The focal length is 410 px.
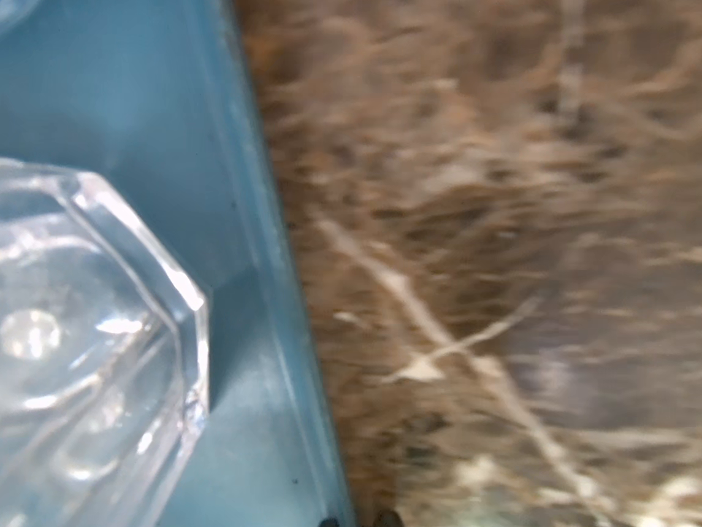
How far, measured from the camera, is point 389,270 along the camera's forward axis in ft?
0.251

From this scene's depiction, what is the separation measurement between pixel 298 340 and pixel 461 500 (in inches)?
2.01

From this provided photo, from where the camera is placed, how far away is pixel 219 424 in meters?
0.089

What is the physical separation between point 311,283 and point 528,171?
42 millimetres

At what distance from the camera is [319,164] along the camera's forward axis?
0.073 metres

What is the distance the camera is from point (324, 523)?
84 millimetres

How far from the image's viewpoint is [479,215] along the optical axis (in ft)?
0.235

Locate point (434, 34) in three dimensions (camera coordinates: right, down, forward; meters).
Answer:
(0.013, -0.032, 0.065)

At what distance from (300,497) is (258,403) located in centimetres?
2.5

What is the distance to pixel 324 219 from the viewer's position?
0.076 meters

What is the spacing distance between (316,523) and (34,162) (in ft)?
0.295

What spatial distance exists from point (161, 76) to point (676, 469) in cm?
12.0

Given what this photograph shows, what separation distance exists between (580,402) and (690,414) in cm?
2.1

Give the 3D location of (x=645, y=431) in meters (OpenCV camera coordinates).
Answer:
(0.059, 0.032, 0.078)

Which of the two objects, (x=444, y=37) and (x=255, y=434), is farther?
(x=255, y=434)

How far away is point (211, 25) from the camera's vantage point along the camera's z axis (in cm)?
6.9

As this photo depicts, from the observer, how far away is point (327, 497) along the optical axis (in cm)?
9.1

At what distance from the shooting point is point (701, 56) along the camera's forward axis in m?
0.061

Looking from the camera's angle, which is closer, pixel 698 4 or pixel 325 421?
pixel 698 4

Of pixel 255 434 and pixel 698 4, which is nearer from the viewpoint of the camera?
pixel 698 4

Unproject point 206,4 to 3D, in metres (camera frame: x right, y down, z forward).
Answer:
(-0.022, -0.037, 0.069)
